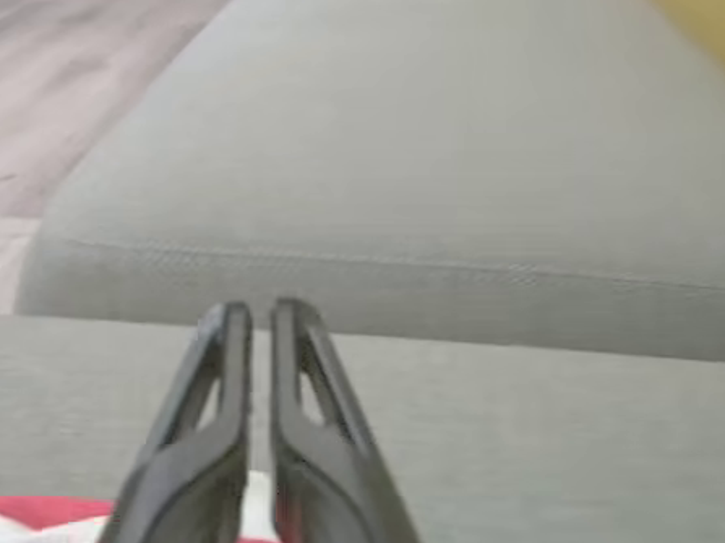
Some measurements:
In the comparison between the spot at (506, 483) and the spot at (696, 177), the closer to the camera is the spot at (506, 483).
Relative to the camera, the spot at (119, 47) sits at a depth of 2.015 m.
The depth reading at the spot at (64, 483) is 0.250 m.
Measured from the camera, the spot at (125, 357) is 0.329 m away.
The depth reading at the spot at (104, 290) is 0.487 m.
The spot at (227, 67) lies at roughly 0.703 m from the camera.
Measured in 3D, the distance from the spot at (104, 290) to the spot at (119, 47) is 1.707 m.
